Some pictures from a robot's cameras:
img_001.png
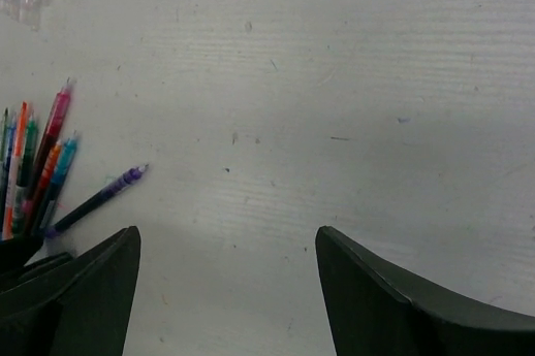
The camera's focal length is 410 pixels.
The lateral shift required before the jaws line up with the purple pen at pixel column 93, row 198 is 10.3 cm left.
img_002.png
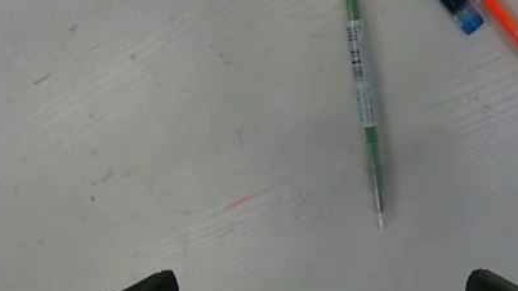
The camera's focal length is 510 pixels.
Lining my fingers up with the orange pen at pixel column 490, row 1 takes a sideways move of 7.2 cm right.
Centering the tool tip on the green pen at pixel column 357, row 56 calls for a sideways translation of 1.6 cm right.
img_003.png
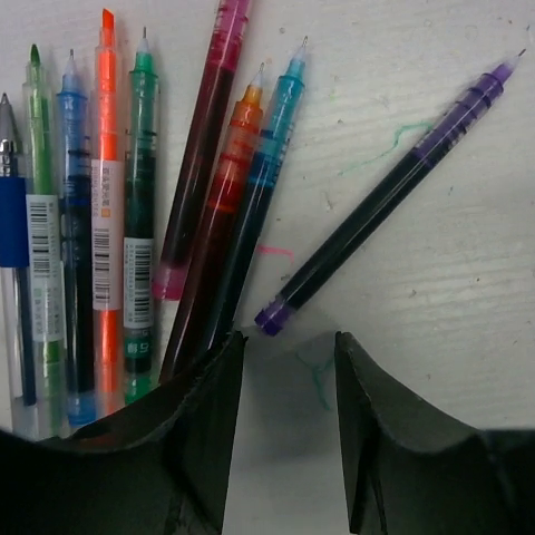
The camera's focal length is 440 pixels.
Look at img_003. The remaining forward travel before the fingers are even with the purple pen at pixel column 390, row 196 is 3.2 cm.
